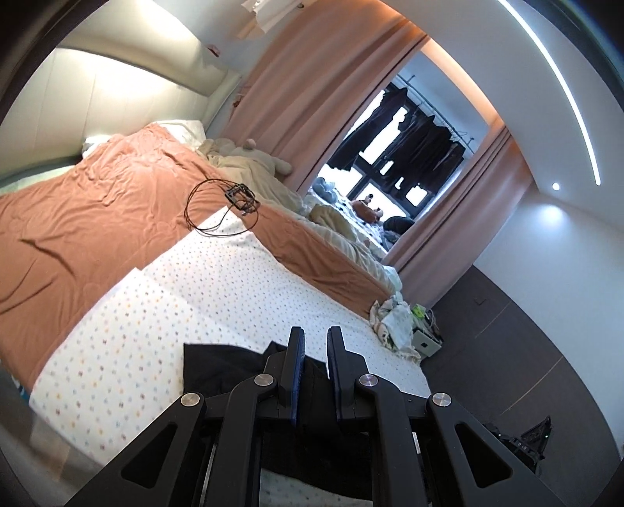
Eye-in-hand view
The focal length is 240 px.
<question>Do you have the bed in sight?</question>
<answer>Yes.</answer>
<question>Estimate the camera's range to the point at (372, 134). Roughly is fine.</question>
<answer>About 1.9 m.</answer>
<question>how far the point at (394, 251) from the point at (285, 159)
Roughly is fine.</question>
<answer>About 1.1 m.</answer>
